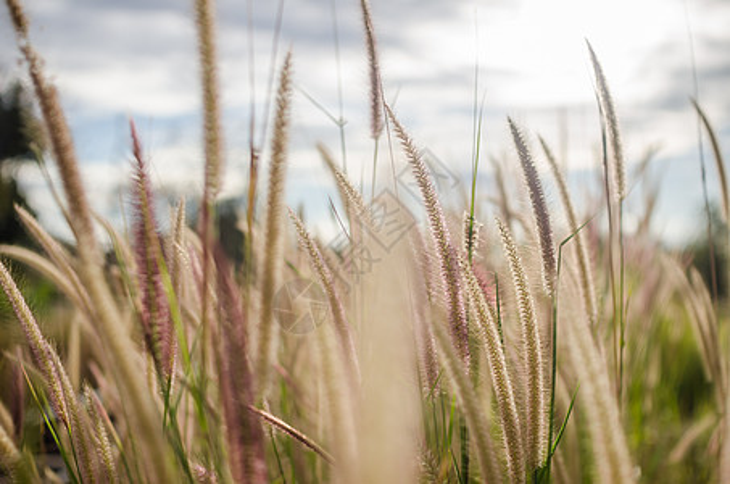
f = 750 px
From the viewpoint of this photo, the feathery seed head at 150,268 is 31 cm away.
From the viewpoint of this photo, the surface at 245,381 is 26 cm away.
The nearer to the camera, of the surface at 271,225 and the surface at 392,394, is the surface at 392,394.
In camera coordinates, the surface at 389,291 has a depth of 22 cm.
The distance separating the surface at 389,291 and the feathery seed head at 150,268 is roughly 13 cm.
